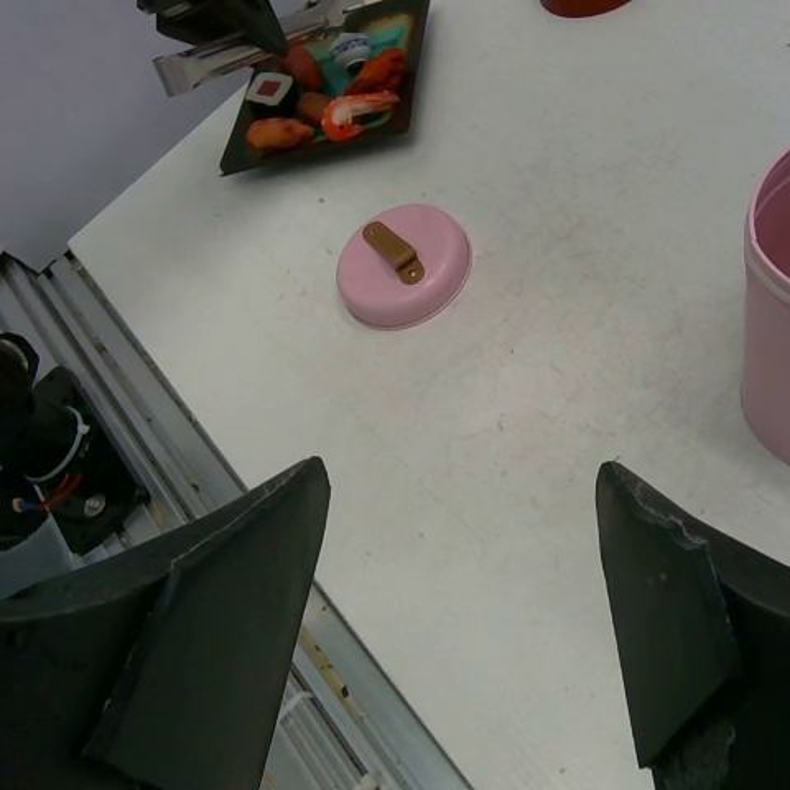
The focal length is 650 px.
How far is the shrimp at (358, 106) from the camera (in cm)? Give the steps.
Physical span: about 5.8 cm
Edge pixels: (326, 132), (377, 92)
Apparent span = sqrt((377 - 326)^2 + (132 - 92)^2) = 65 px
Distance from the camera = focal length * physical span / apparent span = 650 * 5.8 / 65 = 58.0 cm
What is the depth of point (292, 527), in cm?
12.4
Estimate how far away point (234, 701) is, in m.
0.10
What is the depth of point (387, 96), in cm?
58.4
